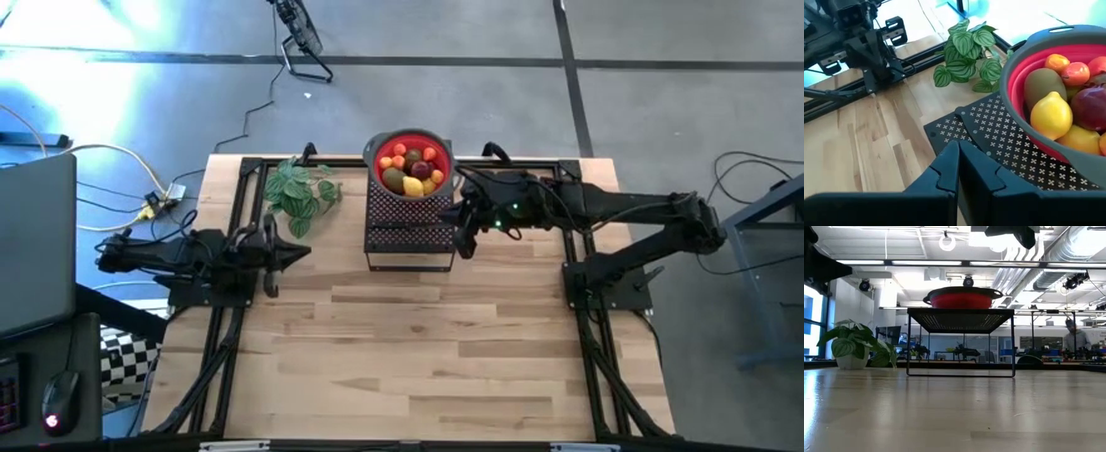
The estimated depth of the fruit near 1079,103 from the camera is 23.1 cm.
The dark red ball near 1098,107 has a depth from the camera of 22.0 cm.
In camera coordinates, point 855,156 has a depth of 48.2 cm.
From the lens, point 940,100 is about 55.4 cm away.
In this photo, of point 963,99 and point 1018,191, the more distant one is point 963,99.
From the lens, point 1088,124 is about 22.9 cm away.
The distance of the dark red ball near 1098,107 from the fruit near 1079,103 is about 1.7 cm.
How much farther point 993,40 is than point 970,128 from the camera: 19.4 cm.
